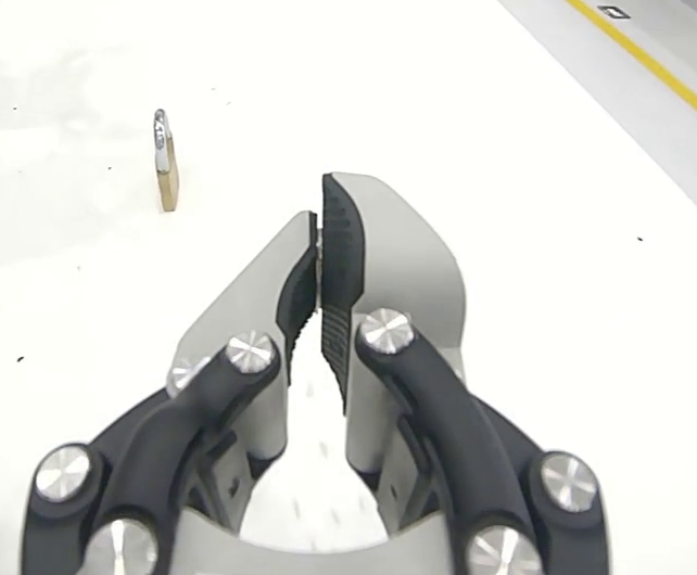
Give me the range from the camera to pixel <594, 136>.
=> 45.3cm
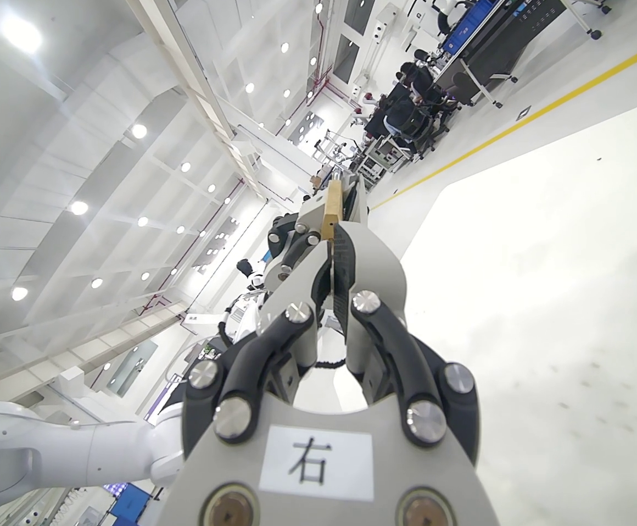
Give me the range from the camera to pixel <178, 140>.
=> 466.1cm
